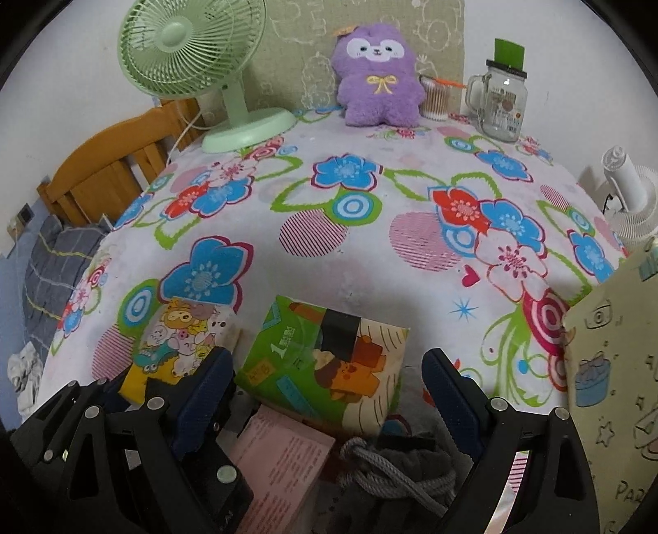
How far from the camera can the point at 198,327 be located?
127 millimetres

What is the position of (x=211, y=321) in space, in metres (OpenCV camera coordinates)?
(-0.065, 0.022, 0.130)

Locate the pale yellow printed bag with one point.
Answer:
[609, 390]

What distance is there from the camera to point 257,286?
0.169m

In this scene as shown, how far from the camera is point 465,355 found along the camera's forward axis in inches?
4.89

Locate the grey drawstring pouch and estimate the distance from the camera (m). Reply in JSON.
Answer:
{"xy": [395, 473], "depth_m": 0.064}

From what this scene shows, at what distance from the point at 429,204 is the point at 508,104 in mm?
293

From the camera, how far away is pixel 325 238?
0.190 metres

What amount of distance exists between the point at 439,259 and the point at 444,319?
0.047 meters

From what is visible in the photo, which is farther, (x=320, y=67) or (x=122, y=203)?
(x=122, y=203)

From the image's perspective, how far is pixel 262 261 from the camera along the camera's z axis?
0.183m

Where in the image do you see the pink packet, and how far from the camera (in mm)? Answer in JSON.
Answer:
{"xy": [284, 456], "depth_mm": 86}

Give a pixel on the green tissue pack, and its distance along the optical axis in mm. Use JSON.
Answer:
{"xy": [321, 366], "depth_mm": 108}

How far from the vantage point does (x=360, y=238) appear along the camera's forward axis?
0.186 m

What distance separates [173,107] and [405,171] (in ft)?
1.658

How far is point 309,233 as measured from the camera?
195 millimetres

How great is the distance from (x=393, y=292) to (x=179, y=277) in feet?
0.546

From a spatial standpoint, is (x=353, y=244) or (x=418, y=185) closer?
(x=353, y=244)

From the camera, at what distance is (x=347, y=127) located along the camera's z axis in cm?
33.6

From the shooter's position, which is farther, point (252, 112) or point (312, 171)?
point (252, 112)

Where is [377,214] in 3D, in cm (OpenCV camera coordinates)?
(4.1, -5.6, 20.2)
